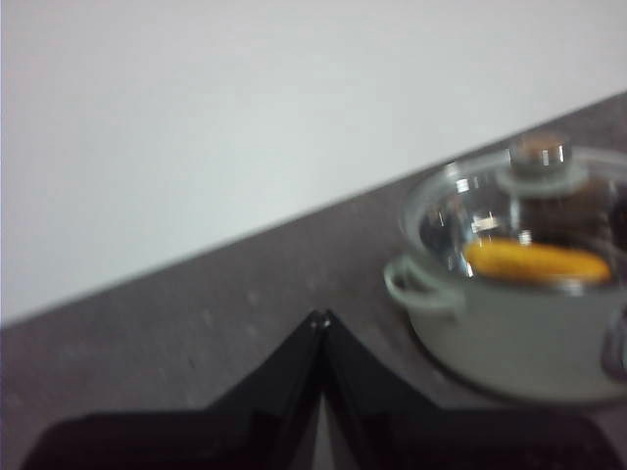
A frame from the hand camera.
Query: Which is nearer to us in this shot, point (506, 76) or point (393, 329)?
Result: Point (393, 329)
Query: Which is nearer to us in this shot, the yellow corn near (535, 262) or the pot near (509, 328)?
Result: The pot
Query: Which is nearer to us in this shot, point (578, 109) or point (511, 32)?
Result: Point (511, 32)
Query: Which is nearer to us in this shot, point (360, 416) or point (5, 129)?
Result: Point (360, 416)
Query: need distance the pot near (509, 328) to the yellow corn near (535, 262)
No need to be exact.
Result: 99 mm
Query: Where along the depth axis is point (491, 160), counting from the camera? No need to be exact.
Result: 495 mm
